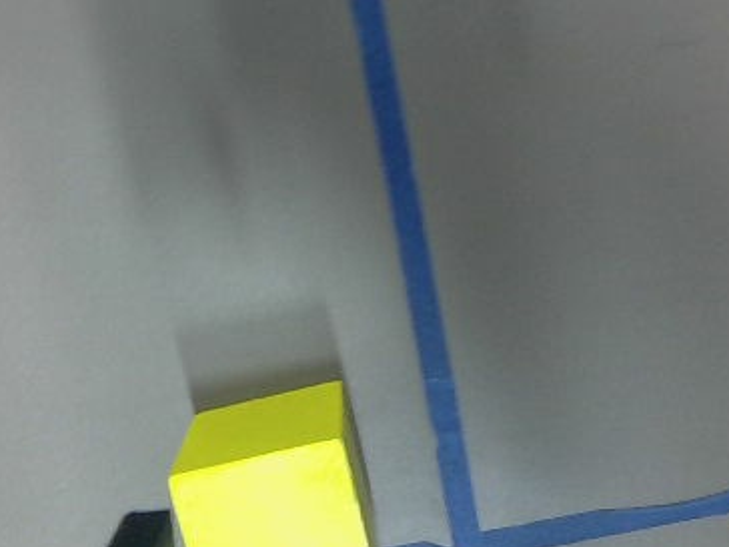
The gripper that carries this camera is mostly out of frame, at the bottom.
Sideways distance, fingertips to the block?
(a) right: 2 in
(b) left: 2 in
b
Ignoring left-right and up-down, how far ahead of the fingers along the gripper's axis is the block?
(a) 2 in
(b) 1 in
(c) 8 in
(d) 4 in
d
